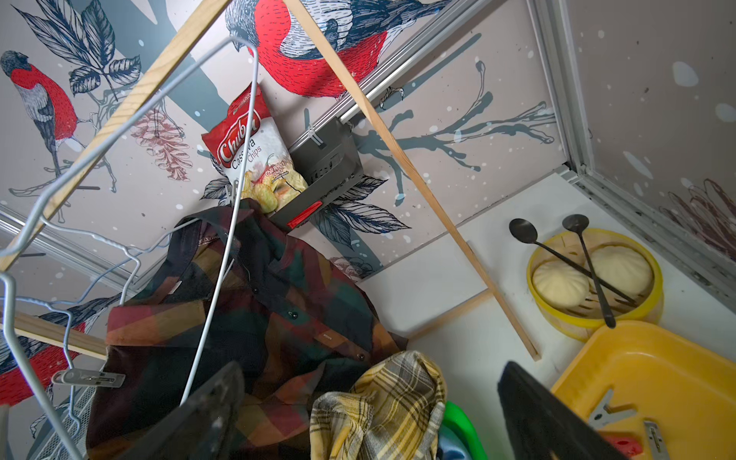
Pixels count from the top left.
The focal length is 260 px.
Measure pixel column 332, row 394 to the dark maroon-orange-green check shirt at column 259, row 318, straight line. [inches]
Just about 6.9 in.
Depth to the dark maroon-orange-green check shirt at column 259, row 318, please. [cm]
Estimated at 45.3 cm.
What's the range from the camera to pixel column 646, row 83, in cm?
I'd estimate 37.3 cm.
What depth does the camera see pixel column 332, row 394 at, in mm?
Maybe 391 mm.
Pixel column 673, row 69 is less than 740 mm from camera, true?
yes
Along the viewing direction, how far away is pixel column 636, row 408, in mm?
Estimated at 331 mm.
